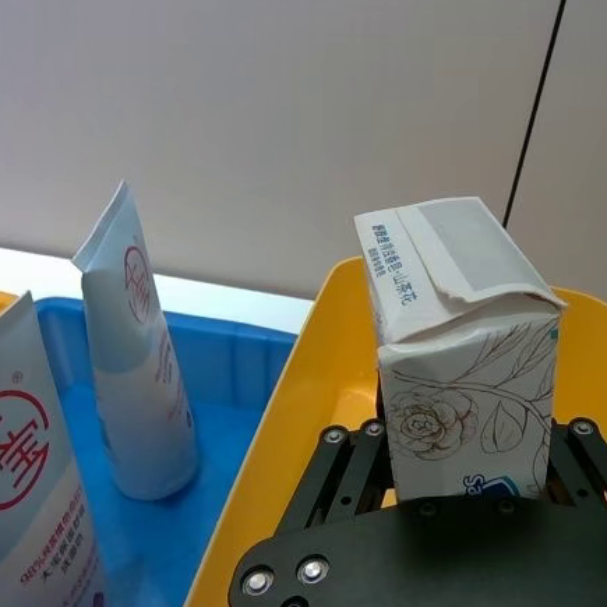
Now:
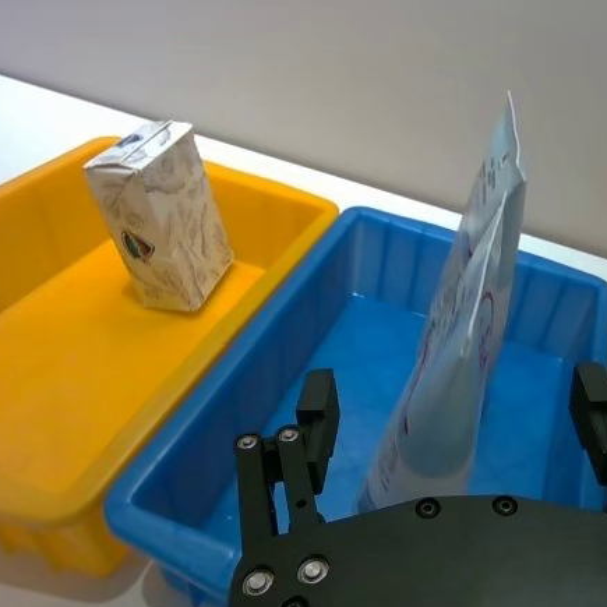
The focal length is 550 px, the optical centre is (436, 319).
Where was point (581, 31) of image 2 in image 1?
[280, 97]
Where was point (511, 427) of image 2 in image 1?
[216, 485]
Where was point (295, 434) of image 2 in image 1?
on the gripper
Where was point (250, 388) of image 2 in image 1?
out of view
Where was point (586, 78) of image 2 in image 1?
[297, 139]
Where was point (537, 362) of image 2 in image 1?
[257, 414]
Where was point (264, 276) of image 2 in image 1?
out of view
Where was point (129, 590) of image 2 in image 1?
out of view
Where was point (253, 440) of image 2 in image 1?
on the gripper
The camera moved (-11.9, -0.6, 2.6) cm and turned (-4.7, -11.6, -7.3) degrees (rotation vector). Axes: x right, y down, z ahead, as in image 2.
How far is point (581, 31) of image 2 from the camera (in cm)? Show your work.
Match in image 1: (280, 97)
Lens distortion: small
Corrected for the turn = (280, 97) rotated by (4.7, 11.6, 7.3) degrees = (424, 39)
Parallax in x = 424 − 581 = -157 px
Pixels from centre = 424 − 436 = -12 px
Depth = (focal length × move right − pixels from centre × move ahead) ÷ parallax = (550 × (-11.9) − (-12) × 2.6) ÷ (-157) = (-6545 − (-31.2)) ÷ (-157) = -6513.8 ÷ (-157) = 41.5 cm
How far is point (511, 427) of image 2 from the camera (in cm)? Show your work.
Match in image 1: (216, 485)
Lens distortion: small
Corrected for the turn = (216, 485) rotated by (4.7, 11.6, 7.3) degrees = (325, 409)
Parallax in x = 325 − 511 = -186 px
Pixels from centre = 325 − 436 = -111 px
Depth = (focal length × move right − pixels from centre × move ahead) ÷ parallax = (550 × (-11.9) − (-111) × 2.6) ÷ (-186) = (-6545 − (-288.6)) ÷ (-186) = -6256.4 ÷ (-186) = 33.6 cm
